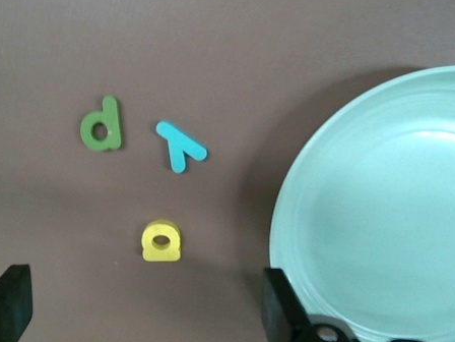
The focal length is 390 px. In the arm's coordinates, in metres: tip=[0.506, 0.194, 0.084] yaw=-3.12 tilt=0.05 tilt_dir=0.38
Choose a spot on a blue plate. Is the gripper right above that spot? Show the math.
Blue plate: pixel (384, 228)
Spot straight below the gripper: (164, 208)
Offset right in the picture ≈ 0.137 m
Offset up in the picture ≈ -0.012 m
Picture right, in the arm's axes = (cos(yaw), sin(yaw)) = (cos(-3.12), sin(-3.12)) = (-1.000, -0.022)
Picture up, in the arm's axes = (-sin(yaw), cos(yaw)) = (0.022, -1.000)
Move = offset right · picture right + offset up · picture up = 0.137 · (-1.000, -0.022) + (-0.012) · (0.022, -1.000) = (-0.137, 0.009) m
Target = tip + move = (0.506, 0.194) + (-0.137, 0.009) = (0.369, 0.203) m
Distance to move = √((-0.137)² + 0.009²) = 0.137 m
Lined up (within 0.02 m)? 0.137 ≥ 0.02, so no
